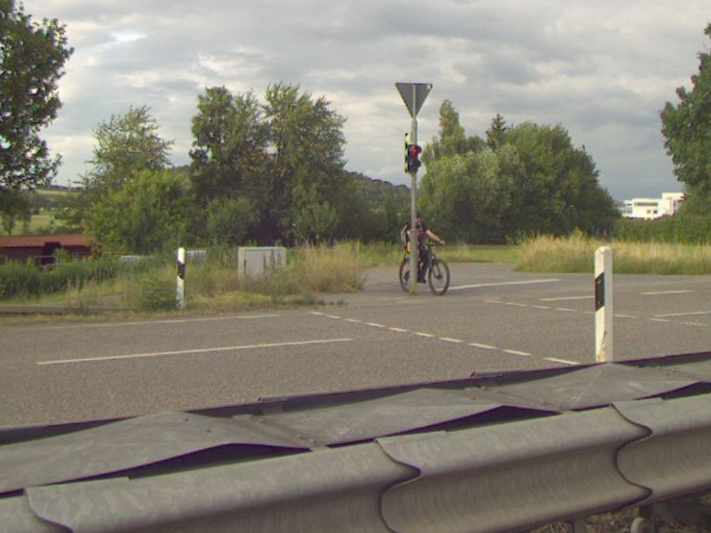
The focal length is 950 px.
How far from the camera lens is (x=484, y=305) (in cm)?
1561

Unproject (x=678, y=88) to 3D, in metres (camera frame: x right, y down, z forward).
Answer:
(13.67, -7.32, 40.89)

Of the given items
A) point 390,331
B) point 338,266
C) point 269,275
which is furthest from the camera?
point 338,266

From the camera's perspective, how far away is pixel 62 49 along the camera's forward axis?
17.2 metres

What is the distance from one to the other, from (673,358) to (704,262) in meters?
20.5

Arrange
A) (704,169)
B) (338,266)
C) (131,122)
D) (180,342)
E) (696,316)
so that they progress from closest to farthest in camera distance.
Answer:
(180,342), (696,316), (338,266), (704,169), (131,122)

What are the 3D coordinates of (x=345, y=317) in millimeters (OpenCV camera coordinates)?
(-167, 685, 13607)

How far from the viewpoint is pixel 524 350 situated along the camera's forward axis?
10.2 metres

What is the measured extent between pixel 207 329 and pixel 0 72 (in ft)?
22.1

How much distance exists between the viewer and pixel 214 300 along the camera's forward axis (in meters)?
15.8

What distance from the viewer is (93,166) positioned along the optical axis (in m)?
68.9

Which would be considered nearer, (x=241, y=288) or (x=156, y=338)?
(x=156, y=338)

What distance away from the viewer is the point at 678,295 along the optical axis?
56.8ft

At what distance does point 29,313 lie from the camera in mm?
13767

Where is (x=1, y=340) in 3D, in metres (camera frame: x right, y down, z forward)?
(-4.22, 0.85, 11.10)

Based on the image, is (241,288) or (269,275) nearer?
(241,288)

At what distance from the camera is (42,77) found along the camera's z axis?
17.8m

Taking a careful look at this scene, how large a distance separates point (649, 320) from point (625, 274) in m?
11.2

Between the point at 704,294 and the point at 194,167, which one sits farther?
the point at 194,167

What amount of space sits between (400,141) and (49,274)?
1210cm

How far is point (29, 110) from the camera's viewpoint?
57.1 feet

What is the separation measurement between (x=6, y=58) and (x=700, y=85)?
32902mm

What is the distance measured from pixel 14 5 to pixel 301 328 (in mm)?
8826
